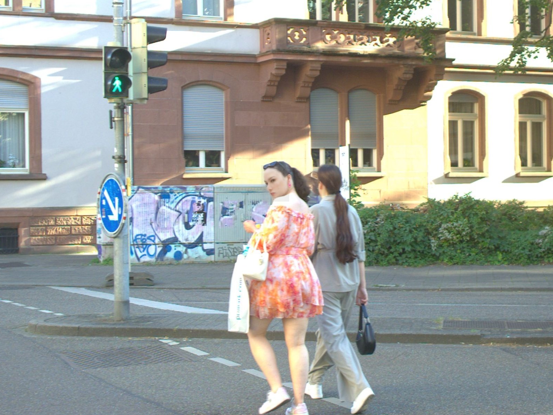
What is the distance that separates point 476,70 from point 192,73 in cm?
843

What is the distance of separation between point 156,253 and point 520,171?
13375 mm

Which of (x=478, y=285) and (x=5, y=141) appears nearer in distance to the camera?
(x=478, y=285)

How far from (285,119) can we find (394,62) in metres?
3.16

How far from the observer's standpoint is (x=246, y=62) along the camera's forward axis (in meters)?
30.1

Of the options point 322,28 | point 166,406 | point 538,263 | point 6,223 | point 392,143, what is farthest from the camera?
point 392,143

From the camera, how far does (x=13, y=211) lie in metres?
27.8

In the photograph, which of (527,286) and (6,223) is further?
(6,223)

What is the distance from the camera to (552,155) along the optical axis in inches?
1374

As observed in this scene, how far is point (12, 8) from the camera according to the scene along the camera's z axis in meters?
28.1

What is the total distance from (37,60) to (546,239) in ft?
41.0

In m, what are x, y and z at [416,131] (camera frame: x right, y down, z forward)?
(3.80, -2.03, 32.37)

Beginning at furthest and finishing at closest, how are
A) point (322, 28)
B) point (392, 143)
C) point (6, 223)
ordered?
1. point (392, 143)
2. point (322, 28)
3. point (6, 223)

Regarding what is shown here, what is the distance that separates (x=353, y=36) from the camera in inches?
1239

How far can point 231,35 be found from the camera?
2999cm

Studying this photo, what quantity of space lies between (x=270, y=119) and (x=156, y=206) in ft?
21.8

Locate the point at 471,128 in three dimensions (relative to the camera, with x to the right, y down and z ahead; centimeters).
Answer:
(548, -221, 3366)

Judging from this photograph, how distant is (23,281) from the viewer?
21.5 m

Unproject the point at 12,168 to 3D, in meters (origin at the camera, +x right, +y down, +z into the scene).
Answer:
(-6.23, -0.90, 28.09)

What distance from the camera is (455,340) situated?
453 inches

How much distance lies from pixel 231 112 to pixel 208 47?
68.6 inches

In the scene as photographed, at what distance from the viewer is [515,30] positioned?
33919mm

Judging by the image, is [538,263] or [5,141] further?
[5,141]
